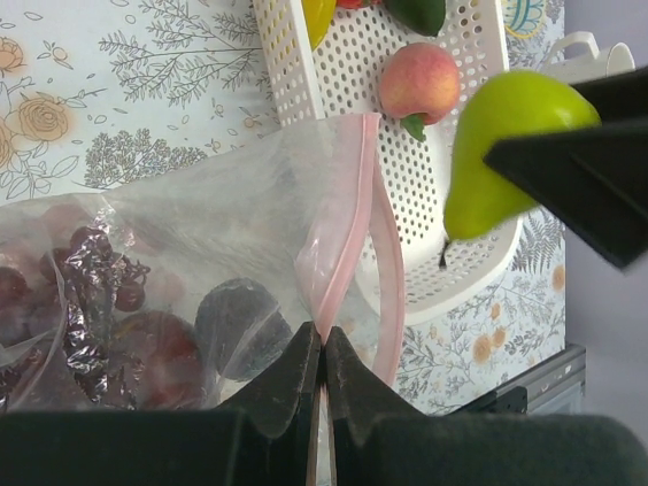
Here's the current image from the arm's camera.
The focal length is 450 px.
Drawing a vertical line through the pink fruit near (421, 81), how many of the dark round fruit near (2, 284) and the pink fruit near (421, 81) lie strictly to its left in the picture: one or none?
One.
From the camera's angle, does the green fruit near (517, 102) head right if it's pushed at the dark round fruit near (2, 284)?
No.
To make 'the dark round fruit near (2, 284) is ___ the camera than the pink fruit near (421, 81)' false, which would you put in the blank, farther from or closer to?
Farther from.
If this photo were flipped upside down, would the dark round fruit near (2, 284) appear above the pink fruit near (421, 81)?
Yes.
